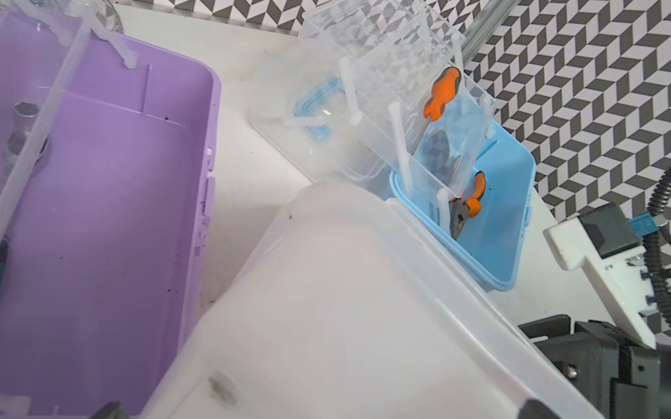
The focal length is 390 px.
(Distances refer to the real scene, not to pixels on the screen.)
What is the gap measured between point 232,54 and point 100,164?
0.24 meters

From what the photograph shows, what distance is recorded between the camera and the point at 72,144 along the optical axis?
0.30m

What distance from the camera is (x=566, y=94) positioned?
28.00 inches

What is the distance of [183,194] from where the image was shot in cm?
33.2

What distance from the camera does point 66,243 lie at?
26.5 centimetres

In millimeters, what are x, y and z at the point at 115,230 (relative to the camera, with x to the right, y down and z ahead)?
(-173, 16, 288)

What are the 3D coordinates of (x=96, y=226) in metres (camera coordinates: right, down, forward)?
(-0.185, 0.012, 0.281)

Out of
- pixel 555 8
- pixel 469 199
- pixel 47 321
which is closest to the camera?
pixel 47 321

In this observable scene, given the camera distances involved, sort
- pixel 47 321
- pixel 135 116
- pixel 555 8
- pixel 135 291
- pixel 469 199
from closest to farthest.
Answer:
pixel 47 321 → pixel 135 291 → pixel 135 116 → pixel 469 199 → pixel 555 8

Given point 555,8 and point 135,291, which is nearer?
point 135,291

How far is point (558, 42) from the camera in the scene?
0.71 m

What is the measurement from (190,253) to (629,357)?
0.890 ft

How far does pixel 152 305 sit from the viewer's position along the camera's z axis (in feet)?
0.91

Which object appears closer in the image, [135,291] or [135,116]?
[135,291]

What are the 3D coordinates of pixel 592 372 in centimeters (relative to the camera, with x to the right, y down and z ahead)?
(15.1, 9.0, 25.6)

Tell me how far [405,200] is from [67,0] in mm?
325

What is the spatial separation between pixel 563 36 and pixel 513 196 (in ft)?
1.14

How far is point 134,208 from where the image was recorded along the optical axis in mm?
304

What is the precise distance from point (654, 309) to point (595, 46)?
545mm

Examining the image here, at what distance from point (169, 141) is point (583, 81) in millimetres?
678

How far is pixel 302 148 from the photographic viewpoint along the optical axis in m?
0.42

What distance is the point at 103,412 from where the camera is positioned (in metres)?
0.09

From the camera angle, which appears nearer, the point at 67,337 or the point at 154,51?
the point at 67,337
